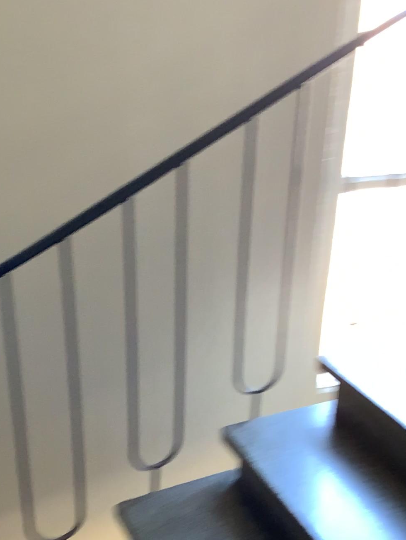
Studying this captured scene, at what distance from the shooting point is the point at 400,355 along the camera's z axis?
197 centimetres

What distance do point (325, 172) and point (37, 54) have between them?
1.09m

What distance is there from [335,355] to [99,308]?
719mm

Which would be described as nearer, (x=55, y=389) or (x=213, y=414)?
(x=55, y=389)

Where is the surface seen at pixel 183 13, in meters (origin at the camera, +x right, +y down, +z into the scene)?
(-0.05, -0.67, 1.76)

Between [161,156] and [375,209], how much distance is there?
2.09 ft

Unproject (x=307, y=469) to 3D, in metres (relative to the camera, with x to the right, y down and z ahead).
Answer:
(0.27, 0.52, 1.70)

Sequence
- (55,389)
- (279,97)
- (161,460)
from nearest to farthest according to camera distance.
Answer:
(279,97)
(55,389)
(161,460)

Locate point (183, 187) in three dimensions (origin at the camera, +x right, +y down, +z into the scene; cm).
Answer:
(-5, -21, 168)

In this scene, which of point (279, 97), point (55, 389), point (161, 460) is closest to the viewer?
point (279, 97)

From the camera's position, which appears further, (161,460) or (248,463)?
(161,460)

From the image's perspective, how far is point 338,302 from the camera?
6.81 ft

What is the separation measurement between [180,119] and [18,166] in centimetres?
46

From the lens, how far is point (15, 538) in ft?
7.11

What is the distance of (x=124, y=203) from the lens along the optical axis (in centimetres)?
185

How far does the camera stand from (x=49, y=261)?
1868mm

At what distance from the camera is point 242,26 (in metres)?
1.83

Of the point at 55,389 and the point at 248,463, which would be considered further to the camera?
the point at 55,389

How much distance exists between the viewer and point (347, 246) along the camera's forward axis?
2.01 meters

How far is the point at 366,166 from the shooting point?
7.89 ft

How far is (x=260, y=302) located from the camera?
2.19m

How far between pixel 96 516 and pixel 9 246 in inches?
40.7

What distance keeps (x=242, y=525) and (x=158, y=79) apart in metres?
1.22
